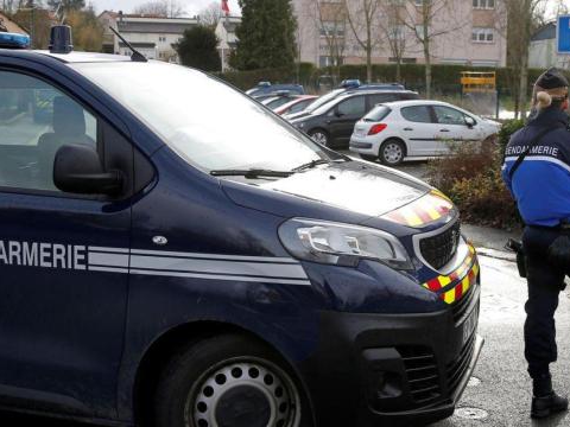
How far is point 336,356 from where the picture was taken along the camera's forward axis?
10.4 ft

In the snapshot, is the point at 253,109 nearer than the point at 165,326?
No

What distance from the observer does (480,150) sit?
11760mm

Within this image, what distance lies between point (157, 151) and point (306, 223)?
0.72 metres

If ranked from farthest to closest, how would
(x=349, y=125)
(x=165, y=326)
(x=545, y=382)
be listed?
(x=349, y=125), (x=545, y=382), (x=165, y=326)

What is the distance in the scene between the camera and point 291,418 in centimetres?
336

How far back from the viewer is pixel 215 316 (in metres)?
3.26

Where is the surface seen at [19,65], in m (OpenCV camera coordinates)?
(-1.19, -0.67, 3.70)

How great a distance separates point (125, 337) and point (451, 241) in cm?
157

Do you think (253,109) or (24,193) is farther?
(253,109)

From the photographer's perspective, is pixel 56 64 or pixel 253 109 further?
pixel 253 109

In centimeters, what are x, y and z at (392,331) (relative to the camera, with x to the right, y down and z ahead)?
(43, 47, 322)

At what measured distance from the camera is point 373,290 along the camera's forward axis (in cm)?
321

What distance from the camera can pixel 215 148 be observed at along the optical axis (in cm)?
381

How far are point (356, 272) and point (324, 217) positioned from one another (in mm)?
274

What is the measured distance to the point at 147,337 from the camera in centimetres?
336

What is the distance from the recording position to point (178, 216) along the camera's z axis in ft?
11.0

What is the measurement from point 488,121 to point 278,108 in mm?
8077

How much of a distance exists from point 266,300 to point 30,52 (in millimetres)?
1629

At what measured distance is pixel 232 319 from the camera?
324 cm

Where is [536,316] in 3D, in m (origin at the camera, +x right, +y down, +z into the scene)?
(1.32, 0.54, 4.20)

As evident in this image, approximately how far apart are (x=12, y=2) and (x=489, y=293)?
141ft

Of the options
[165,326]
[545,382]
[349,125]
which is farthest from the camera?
[349,125]
